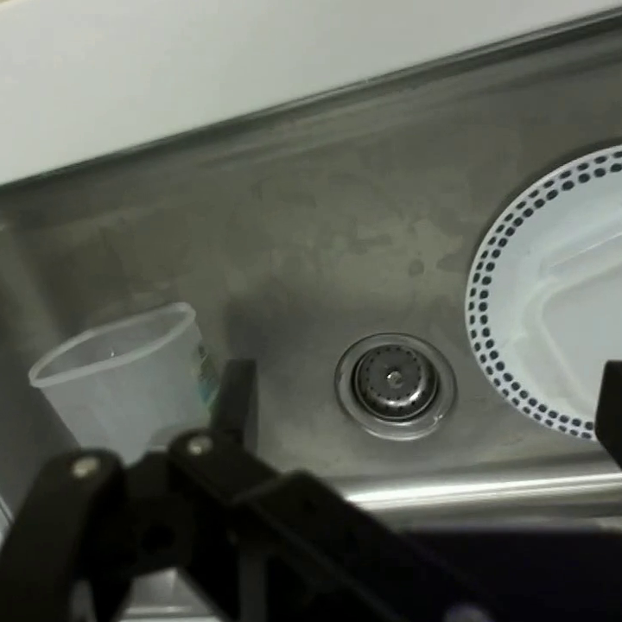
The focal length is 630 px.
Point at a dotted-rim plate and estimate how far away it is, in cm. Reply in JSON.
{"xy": [484, 320], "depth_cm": 54.5}
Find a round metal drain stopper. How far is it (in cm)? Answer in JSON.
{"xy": [396, 380], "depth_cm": 59.6}
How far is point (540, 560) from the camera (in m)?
0.089
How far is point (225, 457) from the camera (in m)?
0.112
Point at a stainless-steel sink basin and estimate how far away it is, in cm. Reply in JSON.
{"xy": [320, 225], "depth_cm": 54.3}
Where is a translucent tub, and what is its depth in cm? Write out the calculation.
Pixel: (130, 389)
Edges: (58, 416), (209, 358)
Size in pixels = √((209 − 58)² + (416 − 358)²) = 162 px
True size ≈ 13.9 cm
Distance from the camera = focal length × true size ÷ size in pixels = 630 × 13.9 ÷ 162 = 54.1 cm
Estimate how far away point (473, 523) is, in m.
0.595
